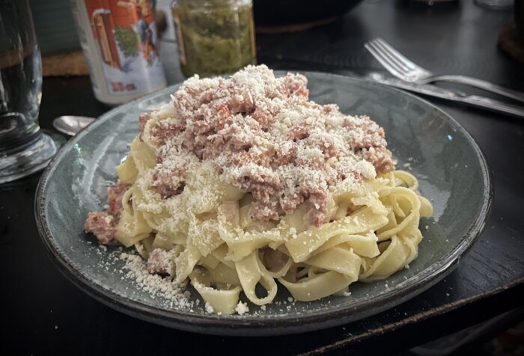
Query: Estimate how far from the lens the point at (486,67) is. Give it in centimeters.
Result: 63.8 cm
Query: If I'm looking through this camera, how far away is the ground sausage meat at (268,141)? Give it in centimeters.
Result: 38.5 cm
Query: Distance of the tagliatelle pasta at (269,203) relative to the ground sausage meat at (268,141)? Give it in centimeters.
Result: 3.3 cm
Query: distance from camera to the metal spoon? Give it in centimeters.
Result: 54.5 cm
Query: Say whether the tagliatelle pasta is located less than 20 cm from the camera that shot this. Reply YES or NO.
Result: NO
